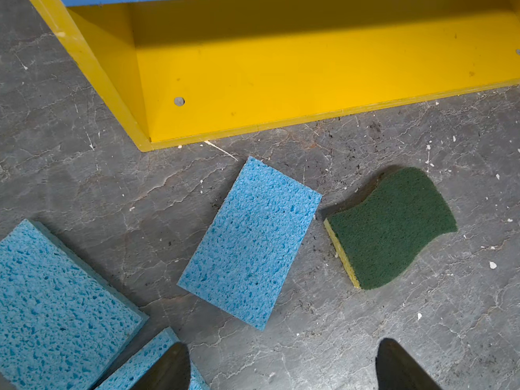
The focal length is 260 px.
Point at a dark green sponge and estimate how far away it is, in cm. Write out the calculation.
Pixel: (391, 228)
Endpoints: (363, 186), (412, 262)
Size in the image = √((412 - 363)² + (262 - 186)²) = 90 px
True size ≈ 8.2 cm
Depth = focal length × true size / size in the image = 260 × 8.2 / 90 = 23.7 cm
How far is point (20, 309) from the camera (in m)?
0.188
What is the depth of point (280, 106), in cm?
26.9
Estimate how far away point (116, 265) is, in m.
0.218
